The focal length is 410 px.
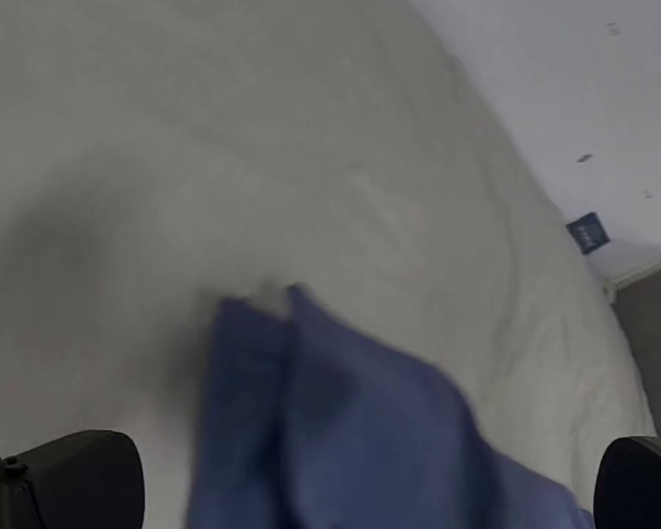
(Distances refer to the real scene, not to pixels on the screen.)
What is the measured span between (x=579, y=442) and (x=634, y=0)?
1.133 metres

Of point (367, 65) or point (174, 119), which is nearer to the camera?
point (174, 119)

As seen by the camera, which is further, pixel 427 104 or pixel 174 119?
pixel 427 104

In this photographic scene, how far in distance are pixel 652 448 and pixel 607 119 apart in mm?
1336

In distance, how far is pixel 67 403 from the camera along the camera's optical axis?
0.417 ft

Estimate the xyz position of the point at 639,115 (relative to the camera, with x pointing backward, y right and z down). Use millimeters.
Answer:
(-973, 963, -458)

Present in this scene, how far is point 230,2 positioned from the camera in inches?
11.19

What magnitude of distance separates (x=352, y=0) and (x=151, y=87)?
0.426 meters

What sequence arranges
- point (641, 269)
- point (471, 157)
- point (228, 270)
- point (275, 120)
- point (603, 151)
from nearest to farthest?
point (228, 270), point (275, 120), point (471, 157), point (603, 151), point (641, 269)

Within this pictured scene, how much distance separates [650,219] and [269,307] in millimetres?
1579

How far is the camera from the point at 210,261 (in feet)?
0.649

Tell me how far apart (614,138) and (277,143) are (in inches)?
49.72

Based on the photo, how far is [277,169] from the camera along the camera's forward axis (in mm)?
258

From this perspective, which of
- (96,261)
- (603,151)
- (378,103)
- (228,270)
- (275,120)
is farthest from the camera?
(603,151)

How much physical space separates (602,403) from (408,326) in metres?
0.666

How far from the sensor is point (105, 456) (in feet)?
0.232

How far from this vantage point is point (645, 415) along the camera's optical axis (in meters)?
0.926

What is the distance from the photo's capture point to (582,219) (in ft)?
4.231

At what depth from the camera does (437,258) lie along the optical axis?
0.372 metres

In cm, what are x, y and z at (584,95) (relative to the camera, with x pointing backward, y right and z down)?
(-99.3, 75.6, -50.5)

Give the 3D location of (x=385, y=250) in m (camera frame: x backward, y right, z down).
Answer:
(-0.314, 0.043, -0.011)

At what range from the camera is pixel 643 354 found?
1.094 m

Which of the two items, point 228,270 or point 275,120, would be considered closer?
point 228,270
